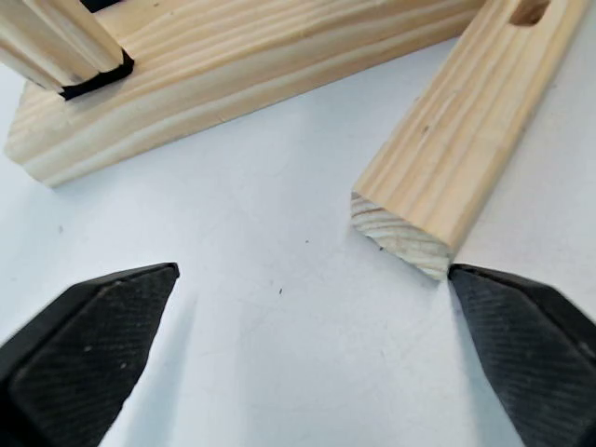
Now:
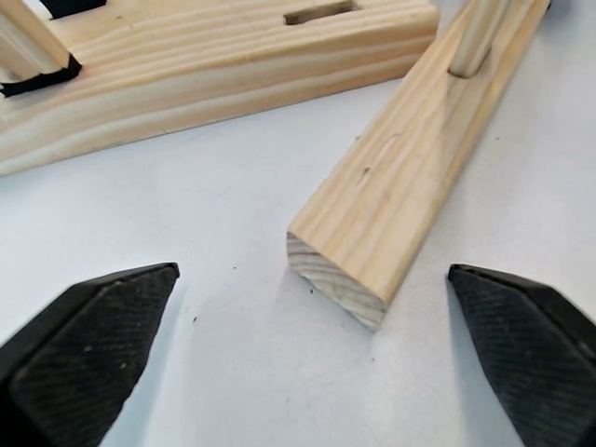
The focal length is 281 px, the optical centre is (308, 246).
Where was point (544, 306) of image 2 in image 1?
on the gripper
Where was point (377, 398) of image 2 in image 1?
[452, 348]
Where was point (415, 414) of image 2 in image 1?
hidden
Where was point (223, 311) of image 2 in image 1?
[296, 284]
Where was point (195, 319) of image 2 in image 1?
[271, 293]
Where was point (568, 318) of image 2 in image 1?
on the gripper
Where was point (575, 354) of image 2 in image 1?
on the gripper
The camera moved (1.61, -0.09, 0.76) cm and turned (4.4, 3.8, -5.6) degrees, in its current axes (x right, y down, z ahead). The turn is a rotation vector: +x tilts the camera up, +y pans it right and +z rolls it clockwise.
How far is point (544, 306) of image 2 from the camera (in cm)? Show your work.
Same point in image 1: it moves with the camera, so can't triangulate
Estimated depth ≈ 5.9 cm
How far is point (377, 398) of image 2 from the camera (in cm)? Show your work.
Same point in image 1: (452, 348)
Lens distortion: small
With the camera's turn undone = (452, 348) rotated by (-4.4, -3.8, 5.6) degrees = (422, 382)
Shift in x = 422 − 377 = 45 px
Pixels from centre = 422 − 308 = 114 px
Depth = (focal length × move right − pixels from centre × move ahead) ÷ shift = (281 × 1.61 − 114 × 0.76) ÷ 45 = (452.41 − 86.64) ÷ 45 = 365.77 ÷ 45 = 8.1 cm
